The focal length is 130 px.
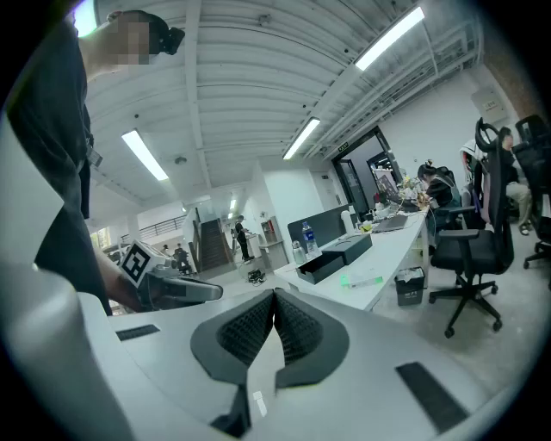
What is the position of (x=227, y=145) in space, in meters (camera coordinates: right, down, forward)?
(-0.912, -1.486, 2.178)

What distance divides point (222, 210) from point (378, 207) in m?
4.122

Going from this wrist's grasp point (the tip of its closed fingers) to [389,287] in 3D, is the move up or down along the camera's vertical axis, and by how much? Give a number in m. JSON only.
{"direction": "down", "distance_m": 0.137}

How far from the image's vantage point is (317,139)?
9.579 ft

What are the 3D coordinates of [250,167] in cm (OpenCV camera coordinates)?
(-69.5, -151.1, 333.4)

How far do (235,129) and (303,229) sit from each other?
2.220m

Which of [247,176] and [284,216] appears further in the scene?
[247,176]

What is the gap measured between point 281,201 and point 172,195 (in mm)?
3076

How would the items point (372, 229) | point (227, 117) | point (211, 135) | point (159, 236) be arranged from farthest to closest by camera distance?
point (159, 236)
point (211, 135)
point (227, 117)
point (372, 229)

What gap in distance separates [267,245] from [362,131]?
13.373 feet

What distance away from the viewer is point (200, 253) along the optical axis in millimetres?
4001

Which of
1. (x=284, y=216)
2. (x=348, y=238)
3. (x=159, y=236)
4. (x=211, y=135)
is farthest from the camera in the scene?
(x=159, y=236)

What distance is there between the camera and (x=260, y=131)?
2196 millimetres

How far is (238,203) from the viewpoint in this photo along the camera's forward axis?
4.304 meters

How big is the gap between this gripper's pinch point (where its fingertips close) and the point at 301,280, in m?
0.488

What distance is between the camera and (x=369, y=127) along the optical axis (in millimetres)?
2553

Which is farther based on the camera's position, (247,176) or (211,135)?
(247,176)

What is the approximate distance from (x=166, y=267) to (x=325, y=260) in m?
0.628

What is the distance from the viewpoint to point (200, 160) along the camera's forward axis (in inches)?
84.43

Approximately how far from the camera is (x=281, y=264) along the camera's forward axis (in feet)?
10.462

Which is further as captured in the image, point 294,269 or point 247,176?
point 247,176

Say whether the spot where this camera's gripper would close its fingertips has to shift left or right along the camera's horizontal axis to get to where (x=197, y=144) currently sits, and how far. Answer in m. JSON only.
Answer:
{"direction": "left", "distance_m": 1.249}

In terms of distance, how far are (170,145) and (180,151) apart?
0.214 meters

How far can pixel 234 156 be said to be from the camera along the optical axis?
266.2 cm

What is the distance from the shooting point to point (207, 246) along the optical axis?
412.0 centimetres

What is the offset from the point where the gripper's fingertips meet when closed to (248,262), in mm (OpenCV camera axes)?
(-839, 1153, 3785)

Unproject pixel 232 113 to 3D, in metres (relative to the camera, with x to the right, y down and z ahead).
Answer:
(-0.669, -1.686, 1.591)
